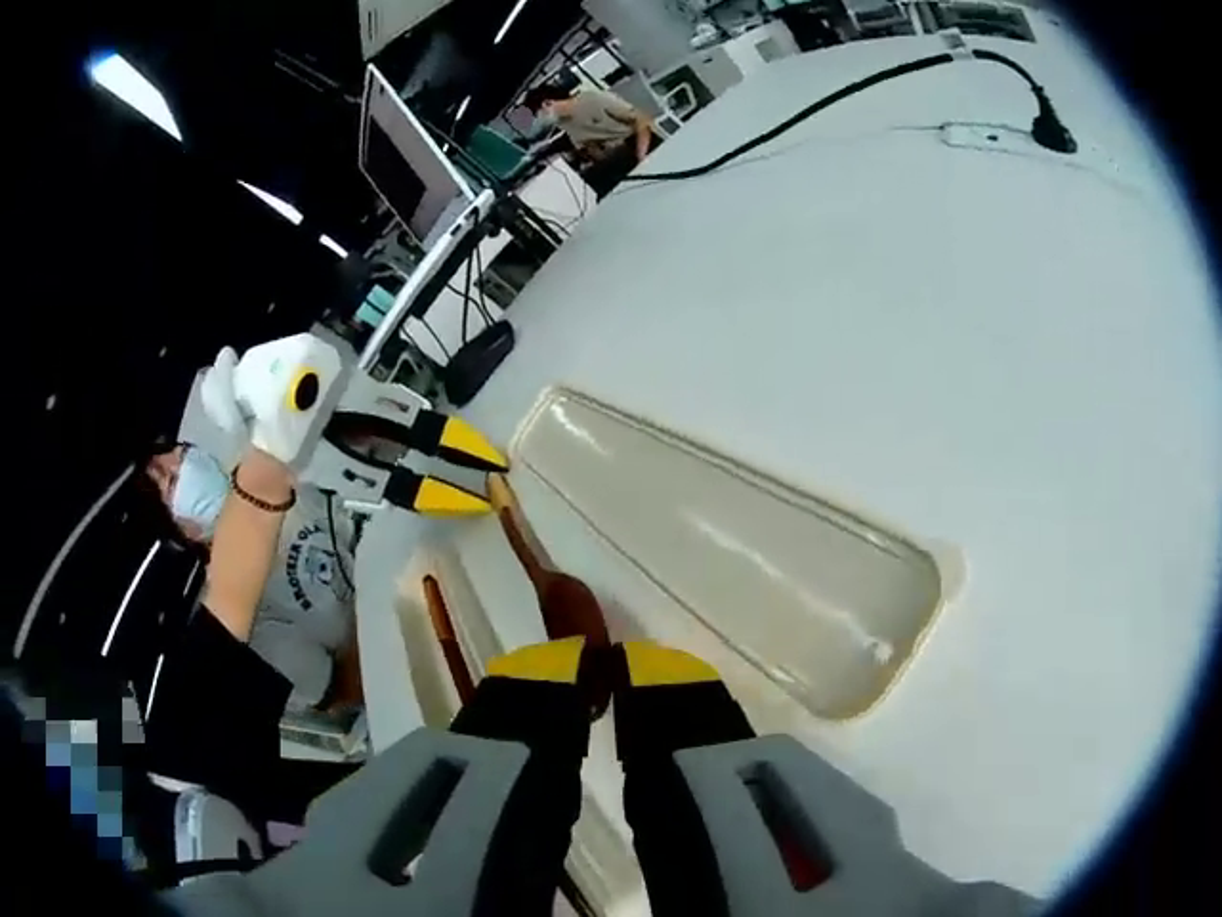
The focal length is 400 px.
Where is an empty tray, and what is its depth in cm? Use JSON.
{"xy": [764, 554], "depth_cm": 11.5}
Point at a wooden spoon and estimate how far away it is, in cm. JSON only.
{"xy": [573, 616], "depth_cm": 13.7}
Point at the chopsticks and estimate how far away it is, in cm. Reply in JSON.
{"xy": [443, 640], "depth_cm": 19.4}
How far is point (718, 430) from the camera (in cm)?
15.4
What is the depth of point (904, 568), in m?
0.083
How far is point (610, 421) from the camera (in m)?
0.204
